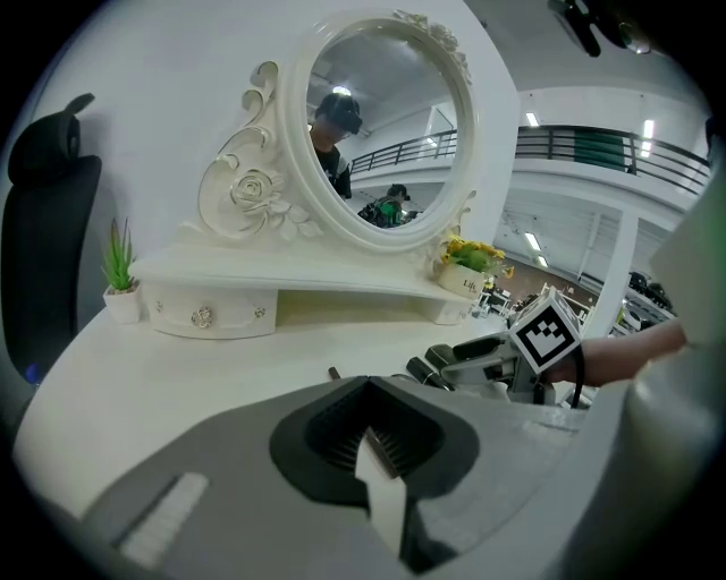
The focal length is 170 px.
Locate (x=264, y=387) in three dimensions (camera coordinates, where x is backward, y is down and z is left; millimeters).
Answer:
(-145, 99, 101)

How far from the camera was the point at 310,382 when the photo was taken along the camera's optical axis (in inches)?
6.75

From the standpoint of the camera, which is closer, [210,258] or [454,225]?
[210,258]

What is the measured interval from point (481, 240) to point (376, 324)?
1.941 feet

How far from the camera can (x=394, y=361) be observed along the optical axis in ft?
0.81

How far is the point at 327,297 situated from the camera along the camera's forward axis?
355 millimetres

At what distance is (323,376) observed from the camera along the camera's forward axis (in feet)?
0.61

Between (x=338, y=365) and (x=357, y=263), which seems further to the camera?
(x=357, y=263)

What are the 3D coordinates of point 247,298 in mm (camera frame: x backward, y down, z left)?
(-178, 9, 137)

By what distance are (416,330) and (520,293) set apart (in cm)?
518.0

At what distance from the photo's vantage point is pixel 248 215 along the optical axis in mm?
227

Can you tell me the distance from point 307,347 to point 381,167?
5.50 meters

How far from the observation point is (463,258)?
417 millimetres

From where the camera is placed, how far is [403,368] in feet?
0.78

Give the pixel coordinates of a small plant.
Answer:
(119, 282)

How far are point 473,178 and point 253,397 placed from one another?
2.280 feet

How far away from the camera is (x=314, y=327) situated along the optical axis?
0.27 meters

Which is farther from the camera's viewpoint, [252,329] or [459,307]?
[459,307]
